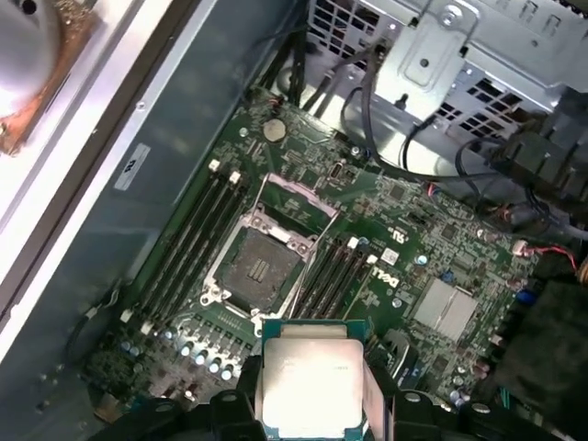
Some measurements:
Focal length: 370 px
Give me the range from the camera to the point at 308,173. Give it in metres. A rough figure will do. 0.33 m
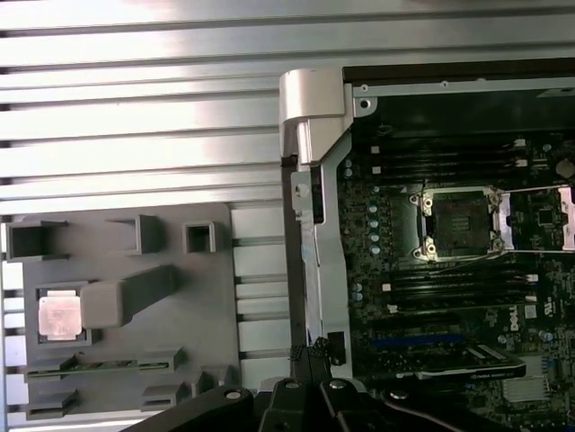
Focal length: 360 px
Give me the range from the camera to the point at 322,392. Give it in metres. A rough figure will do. 0.12 m
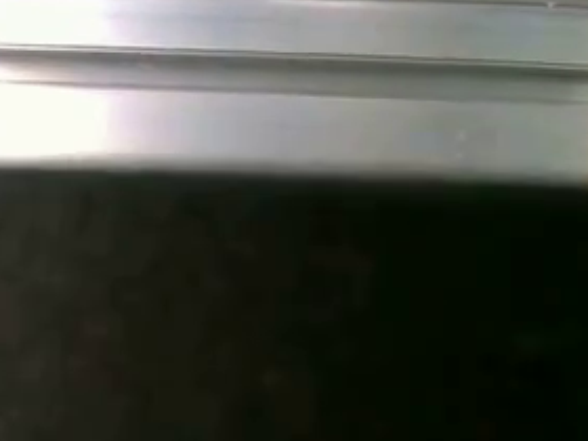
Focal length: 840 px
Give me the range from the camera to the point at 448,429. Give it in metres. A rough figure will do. 0.16 m
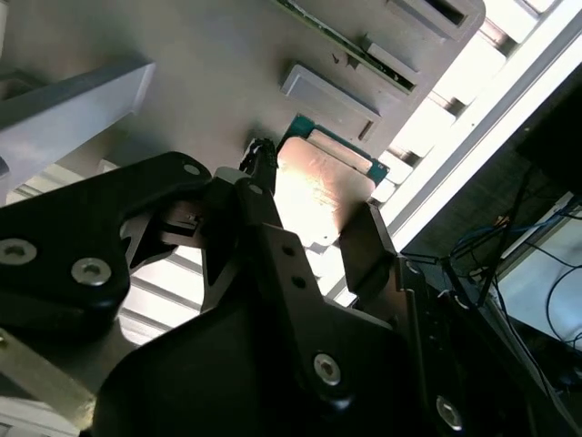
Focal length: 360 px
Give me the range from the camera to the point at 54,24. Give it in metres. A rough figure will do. 0.19 m
